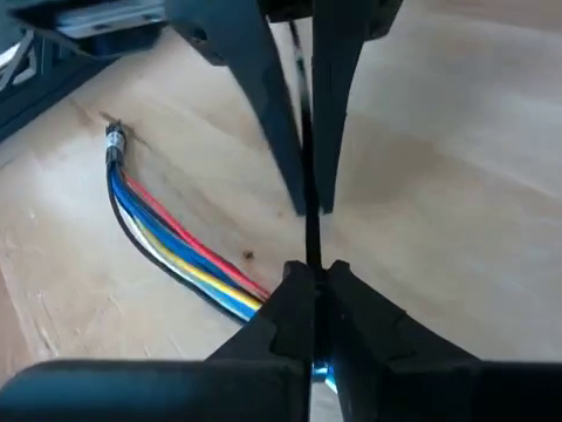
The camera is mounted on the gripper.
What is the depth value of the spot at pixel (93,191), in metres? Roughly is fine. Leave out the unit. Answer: 0.21
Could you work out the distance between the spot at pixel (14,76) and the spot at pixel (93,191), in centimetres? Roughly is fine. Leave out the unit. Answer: 13
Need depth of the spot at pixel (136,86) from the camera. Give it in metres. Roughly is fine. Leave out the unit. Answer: 0.26
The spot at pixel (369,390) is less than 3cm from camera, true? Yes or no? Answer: No
